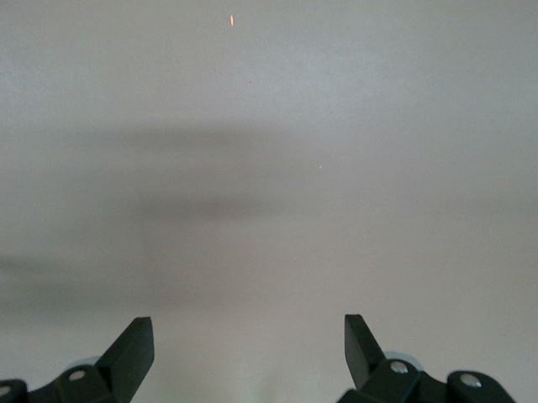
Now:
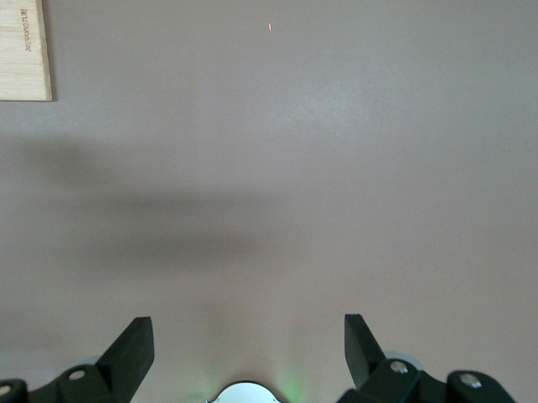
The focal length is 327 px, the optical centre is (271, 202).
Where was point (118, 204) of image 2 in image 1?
[34, 251]
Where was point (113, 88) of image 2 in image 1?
[12, 100]
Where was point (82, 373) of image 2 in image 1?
on the gripper
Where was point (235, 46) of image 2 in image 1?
[182, 47]
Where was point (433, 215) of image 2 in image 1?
[431, 266]
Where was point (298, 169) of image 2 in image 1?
[268, 211]
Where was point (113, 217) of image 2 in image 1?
[30, 266]
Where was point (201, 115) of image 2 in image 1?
[138, 140]
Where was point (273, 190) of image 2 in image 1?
[235, 236]
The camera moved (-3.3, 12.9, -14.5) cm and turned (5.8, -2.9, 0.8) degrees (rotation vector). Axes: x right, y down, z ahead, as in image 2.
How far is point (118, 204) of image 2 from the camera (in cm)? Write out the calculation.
Match in image 1: (34, 251)
Lens distortion: small
With the camera's turn undone = (34, 251) rotated by (-5.8, 2.9, -0.8) degrees = (55, 286)
Parallax in y = 286 - 204 = 82 px
Pixels from centre = 286 - 202 = 84 px
Depth = (focal length * move down - pixels from centre * move ahead) / parallax = (327 * 12.9 - 84 * (-14.5)) / 82 = (4218.3 - (-1218)) / 82 = 5436.3 / 82 = 66.3 cm
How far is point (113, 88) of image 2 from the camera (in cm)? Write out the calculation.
Match in image 1: (12, 100)
Lens distortion: small
With the camera's turn undone = (12, 100) rotated by (-5.8, 2.9, -0.8) degrees = (43, 142)
Parallax in x = 43 - 113 = -70 px
Pixels from centre = 43 - 271 = -228 px
Depth = (focal length * move right - pixels from centre * move ahead) / parallax = (327 * (-3.3) - (-228) * (-14.5)) / (-70) = (-1079.1 - 3306) / (-70) = -4385.1 / (-70) = 62.6 cm
